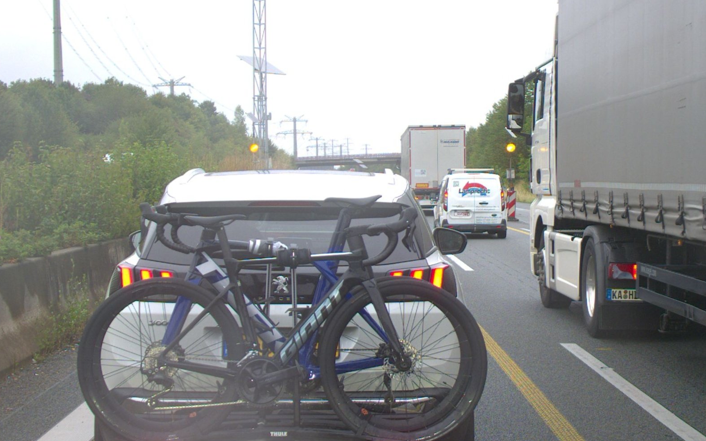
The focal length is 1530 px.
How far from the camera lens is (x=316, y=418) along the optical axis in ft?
20.1

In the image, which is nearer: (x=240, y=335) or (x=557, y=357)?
(x=240, y=335)

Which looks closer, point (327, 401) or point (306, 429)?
point (306, 429)

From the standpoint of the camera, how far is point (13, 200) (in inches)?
664

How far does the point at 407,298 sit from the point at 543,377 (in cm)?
601

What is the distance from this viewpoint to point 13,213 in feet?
49.6

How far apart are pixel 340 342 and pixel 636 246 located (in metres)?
8.38

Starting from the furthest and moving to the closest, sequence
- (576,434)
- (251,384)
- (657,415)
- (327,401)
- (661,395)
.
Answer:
(661,395), (657,415), (576,434), (327,401), (251,384)

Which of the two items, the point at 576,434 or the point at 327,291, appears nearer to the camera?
the point at 327,291

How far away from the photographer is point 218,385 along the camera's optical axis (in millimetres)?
6120

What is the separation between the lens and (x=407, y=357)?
616 cm

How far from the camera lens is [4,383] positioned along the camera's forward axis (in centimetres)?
1118

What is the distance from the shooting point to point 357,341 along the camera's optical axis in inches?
267

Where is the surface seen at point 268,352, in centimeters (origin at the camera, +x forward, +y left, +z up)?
(649, 36, -56)

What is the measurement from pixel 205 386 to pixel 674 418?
4256 millimetres

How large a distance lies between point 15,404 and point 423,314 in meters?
4.60

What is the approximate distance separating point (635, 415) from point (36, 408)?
3987mm

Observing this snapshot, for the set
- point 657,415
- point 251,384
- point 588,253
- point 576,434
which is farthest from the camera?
point 588,253

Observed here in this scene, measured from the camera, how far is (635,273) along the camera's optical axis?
13915 mm

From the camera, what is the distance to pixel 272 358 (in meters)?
6.51

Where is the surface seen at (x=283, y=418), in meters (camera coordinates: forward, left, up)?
(6.48, 0.29, -0.83)

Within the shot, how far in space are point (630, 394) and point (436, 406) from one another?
15.6 feet

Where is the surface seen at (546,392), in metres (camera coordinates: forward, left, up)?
(11.13, -1.40, -1.25)
